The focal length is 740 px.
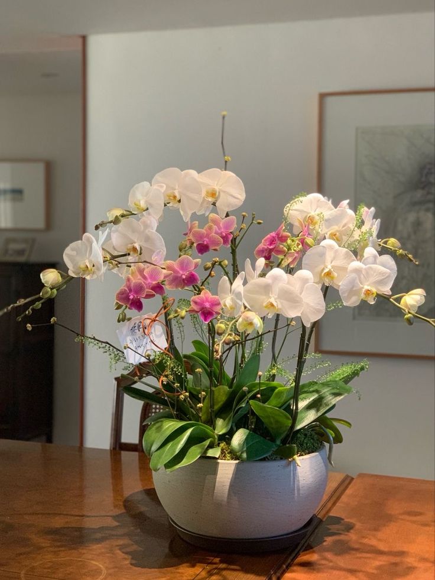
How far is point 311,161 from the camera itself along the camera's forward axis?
342 cm

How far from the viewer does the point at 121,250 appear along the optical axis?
4.08 feet

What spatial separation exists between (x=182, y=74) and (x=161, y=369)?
2513 mm

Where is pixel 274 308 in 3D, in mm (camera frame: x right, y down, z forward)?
(88, 28, 1139)

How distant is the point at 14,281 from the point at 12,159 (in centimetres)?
96

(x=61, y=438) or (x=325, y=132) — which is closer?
(x=325, y=132)

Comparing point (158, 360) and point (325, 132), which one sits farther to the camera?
point (325, 132)

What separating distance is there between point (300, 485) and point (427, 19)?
8.56ft

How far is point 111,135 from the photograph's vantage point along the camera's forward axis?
3.67 m

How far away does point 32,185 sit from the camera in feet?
16.7

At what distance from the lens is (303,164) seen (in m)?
3.42

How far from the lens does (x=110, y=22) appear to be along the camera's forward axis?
135 inches

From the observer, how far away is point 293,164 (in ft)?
11.3

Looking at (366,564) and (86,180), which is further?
(86,180)

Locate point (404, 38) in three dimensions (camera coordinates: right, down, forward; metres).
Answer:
(0.83, -1.12, 3.27)

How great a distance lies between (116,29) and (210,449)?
9.17 feet

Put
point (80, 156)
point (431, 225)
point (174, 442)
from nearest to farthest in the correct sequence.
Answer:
point (174, 442) < point (431, 225) < point (80, 156)

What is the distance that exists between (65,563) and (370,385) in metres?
2.33

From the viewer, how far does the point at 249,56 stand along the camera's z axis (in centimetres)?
346

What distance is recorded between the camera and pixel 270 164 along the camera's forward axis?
346 centimetres

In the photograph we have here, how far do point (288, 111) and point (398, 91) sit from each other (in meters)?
0.50

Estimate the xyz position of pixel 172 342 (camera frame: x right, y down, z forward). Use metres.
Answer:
(-0.08, 0.09, 1.32)

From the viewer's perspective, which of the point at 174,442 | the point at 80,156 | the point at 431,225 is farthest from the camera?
the point at 80,156
